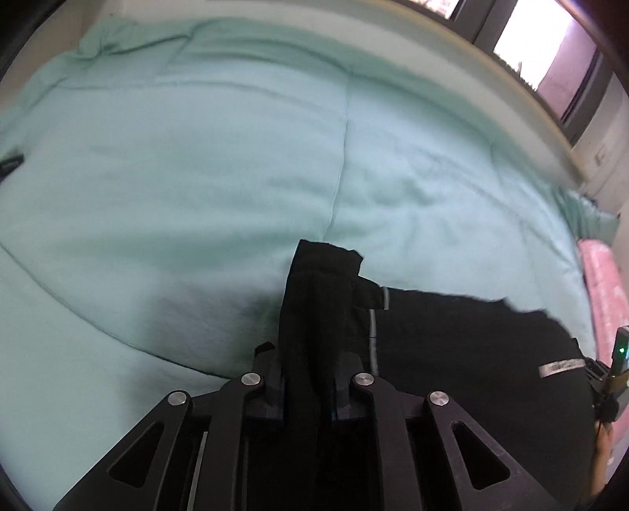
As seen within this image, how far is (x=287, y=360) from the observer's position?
0.10 meters

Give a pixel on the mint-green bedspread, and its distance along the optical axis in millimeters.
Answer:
(196,177), 176 millimeters

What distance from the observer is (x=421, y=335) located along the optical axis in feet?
0.49

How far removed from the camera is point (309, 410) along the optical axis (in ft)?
0.28

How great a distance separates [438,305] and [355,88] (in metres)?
0.43

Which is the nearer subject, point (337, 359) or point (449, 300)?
point (337, 359)

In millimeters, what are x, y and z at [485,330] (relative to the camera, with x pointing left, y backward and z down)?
(-155, -167, 55)

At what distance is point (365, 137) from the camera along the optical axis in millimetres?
287

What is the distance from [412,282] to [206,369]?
0.540 feet

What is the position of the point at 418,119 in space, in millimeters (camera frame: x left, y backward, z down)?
(-216, -378, -292)

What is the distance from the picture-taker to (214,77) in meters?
0.29

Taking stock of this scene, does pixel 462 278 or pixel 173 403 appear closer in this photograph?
pixel 173 403

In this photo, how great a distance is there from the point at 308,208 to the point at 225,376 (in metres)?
0.14

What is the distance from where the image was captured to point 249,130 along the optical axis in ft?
0.74

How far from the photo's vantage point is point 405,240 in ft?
0.69

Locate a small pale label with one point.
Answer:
(560, 368)

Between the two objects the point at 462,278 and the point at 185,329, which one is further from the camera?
the point at 462,278

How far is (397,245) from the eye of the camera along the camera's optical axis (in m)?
0.20

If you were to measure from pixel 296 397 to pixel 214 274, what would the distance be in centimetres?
9.3
